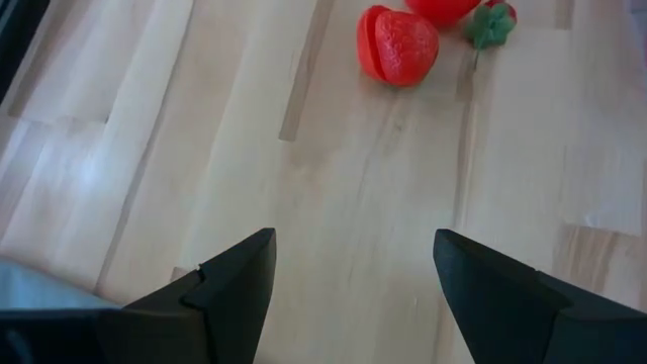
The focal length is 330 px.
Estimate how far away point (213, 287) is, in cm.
6.6
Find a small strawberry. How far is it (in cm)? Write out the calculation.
Position in the image: (396, 34)
Opposite edges: (356, 37), (436, 58)
Apparent size = sqrt((436 - 356)**2 + (58 - 37)**2) = 83 px
Actual size ~ 4.9 cm
Distance from the camera = focal length * actual size / apparent size = 330 * 4.9 / 83 = 19.5 cm
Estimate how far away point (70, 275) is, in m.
0.217
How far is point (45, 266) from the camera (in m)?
0.221
